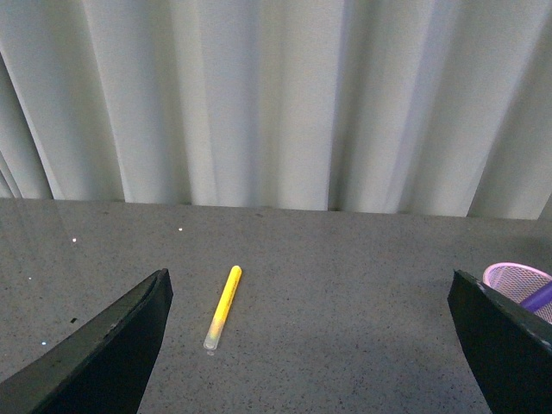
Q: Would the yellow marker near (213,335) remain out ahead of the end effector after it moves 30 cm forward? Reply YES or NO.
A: NO
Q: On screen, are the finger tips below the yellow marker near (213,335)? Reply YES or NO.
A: NO
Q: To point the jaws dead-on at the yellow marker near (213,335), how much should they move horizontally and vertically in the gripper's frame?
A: Left: 81 mm, down: 257 mm
